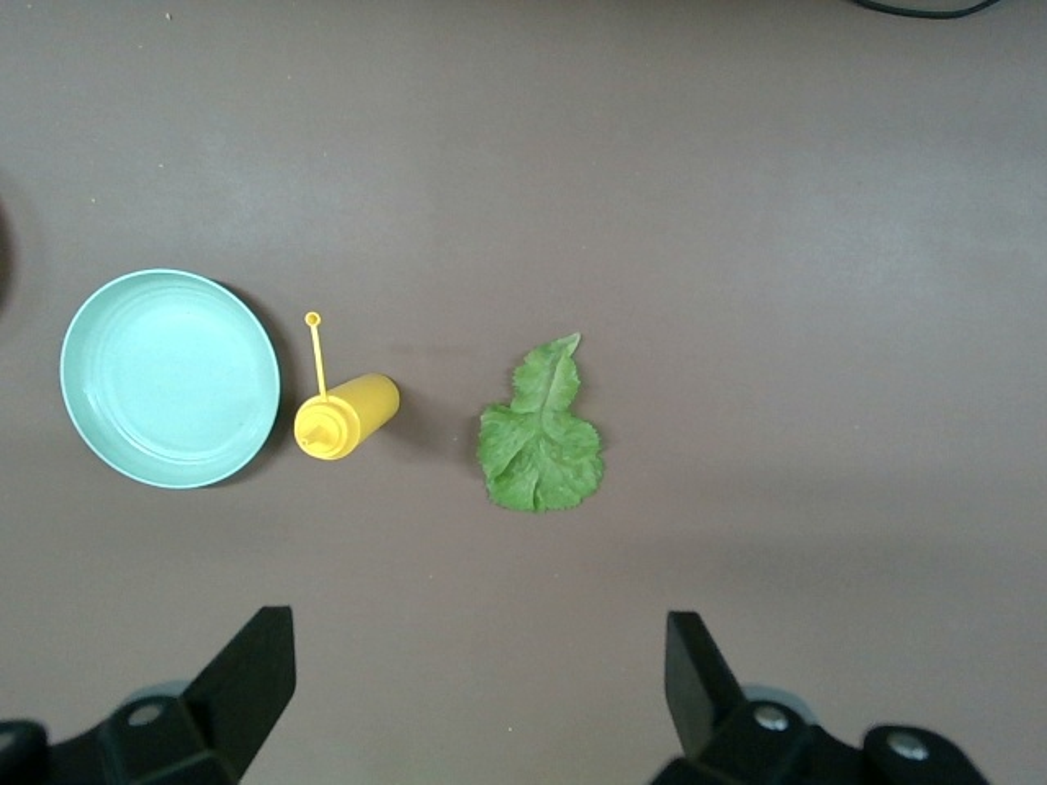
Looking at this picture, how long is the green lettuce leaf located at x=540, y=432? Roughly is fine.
Approximately 0.14 m.
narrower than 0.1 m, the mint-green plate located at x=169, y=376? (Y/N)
N
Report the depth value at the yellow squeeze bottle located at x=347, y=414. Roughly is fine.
Its depth is about 0.45 m.
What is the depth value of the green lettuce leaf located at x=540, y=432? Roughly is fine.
The camera is 0.58 m from the green lettuce leaf located at x=540, y=432.
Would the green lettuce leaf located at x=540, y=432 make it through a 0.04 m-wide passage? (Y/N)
N
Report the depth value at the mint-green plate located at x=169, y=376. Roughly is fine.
The depth is 0.58 m.
